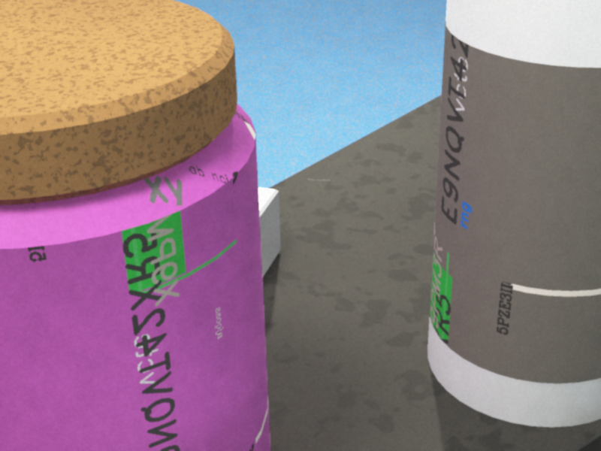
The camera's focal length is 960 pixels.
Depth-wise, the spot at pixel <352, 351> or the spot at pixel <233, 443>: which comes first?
The spot at pixel <233, 443>.
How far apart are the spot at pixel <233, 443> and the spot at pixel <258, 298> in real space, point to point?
3.0 cm.
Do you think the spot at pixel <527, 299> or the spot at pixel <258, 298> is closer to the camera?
The spot at pixel <258, 298>.
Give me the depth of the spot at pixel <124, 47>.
17.2 cm.
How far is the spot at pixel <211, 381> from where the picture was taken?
18.1 cm.
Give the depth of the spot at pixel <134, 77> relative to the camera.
15.9 cm.
